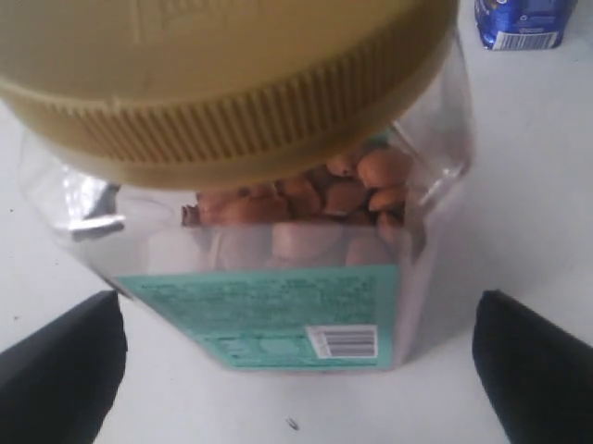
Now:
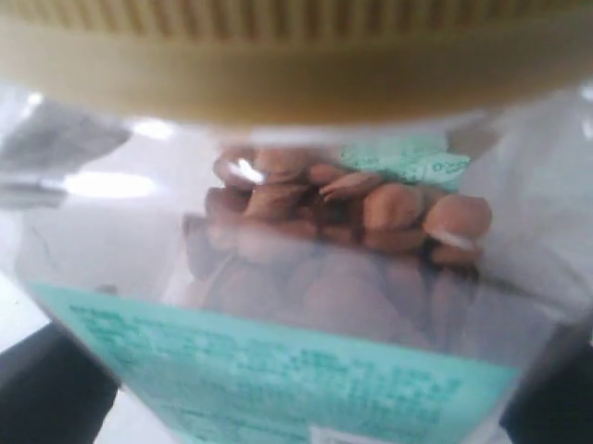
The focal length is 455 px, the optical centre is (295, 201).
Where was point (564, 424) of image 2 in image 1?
on the gripper
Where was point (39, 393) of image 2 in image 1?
on the gripper
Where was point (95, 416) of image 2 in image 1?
on the gripper
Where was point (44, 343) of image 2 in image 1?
on the gripper
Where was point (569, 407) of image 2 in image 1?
on the gripper
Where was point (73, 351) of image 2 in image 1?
on the gripper
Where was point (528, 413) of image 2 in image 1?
on the gripper
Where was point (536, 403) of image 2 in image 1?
on the gripper
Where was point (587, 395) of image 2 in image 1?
on the gripper
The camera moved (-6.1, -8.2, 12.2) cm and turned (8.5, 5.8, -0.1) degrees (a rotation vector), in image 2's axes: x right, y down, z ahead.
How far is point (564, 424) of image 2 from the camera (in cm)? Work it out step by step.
Match in image 1: it moves with the camera, so can't triangulate
Depth ≈ 8.4 cm
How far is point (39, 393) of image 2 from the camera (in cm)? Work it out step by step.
Match in image 1: it moves with the camera, so can't triangulate
Depth ≈ 8.3 cm
